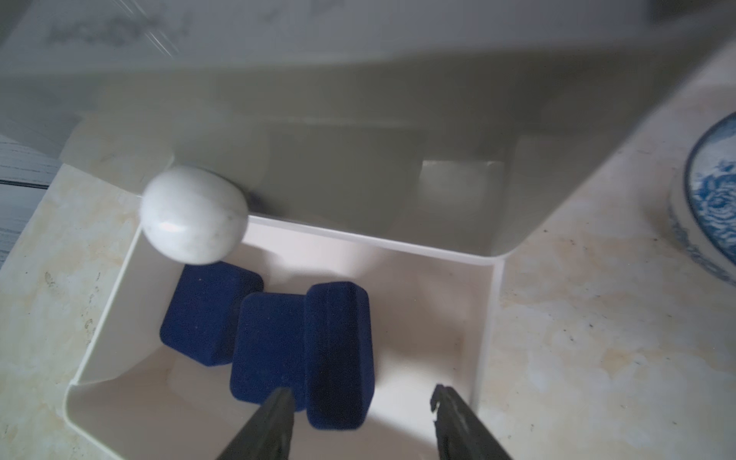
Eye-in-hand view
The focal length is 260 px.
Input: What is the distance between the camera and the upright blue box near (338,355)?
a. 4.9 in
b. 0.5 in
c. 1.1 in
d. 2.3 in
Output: a. 4.9 in
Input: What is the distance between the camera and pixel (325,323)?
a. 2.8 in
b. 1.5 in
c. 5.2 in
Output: c. 5.2 in
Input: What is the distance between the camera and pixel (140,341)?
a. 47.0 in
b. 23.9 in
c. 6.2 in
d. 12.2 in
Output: c. 6.2 in
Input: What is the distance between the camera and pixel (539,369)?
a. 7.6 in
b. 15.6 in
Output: a. 7.6 in
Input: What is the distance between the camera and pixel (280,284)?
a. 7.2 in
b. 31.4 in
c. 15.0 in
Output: a. 7.2 in
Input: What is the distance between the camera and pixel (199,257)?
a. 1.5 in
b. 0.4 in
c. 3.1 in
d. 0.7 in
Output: c. 3.1 in
